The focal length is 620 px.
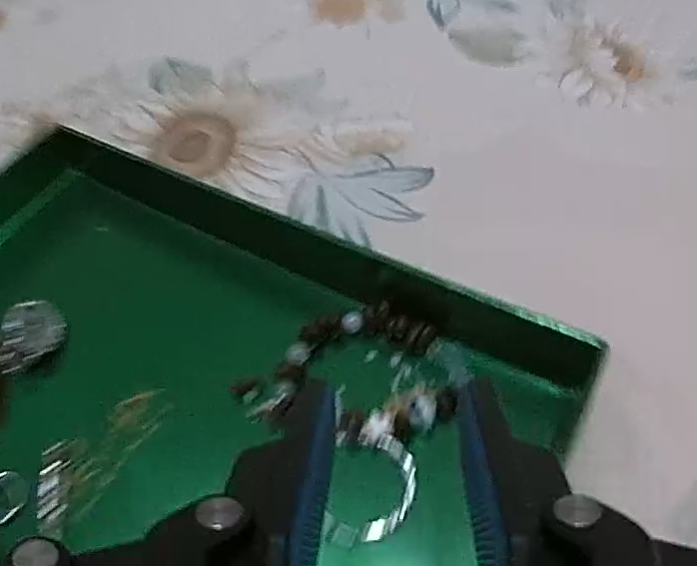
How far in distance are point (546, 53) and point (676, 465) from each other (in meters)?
0.300

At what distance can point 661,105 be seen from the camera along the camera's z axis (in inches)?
13.48

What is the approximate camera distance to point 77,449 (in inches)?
8.61

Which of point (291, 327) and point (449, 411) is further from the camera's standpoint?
point (291, 327)

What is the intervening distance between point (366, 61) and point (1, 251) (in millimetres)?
254

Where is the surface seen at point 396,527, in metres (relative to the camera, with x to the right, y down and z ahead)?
(0.015, 0.082, 0.193)

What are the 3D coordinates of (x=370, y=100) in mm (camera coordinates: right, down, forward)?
(13, -108, 352)

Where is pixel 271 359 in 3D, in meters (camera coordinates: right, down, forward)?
(-0.031, 0.031, 0.242)

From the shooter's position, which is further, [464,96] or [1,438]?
[464,96]

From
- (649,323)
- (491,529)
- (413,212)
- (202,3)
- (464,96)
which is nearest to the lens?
(491,529)

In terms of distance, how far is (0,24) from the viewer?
19.56 inches

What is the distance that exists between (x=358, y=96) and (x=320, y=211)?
0.105 metres

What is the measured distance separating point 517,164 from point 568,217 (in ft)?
0.148

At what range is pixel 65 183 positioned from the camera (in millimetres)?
324

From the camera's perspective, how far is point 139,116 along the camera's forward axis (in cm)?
35.5

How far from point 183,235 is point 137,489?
12.9cm

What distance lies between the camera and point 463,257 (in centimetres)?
26.5

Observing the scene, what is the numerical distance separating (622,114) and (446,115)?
11.0 cm

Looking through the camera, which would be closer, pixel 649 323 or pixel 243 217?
pixel 649 323

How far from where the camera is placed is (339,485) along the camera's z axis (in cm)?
20.4

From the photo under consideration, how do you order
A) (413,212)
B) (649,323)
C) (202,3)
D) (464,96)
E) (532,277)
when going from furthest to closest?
(202,3) > (464,96) > (413,212) > (532,277) > (649,323)

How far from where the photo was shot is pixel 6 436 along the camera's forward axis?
222mm

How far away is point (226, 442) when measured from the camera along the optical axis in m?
0.219
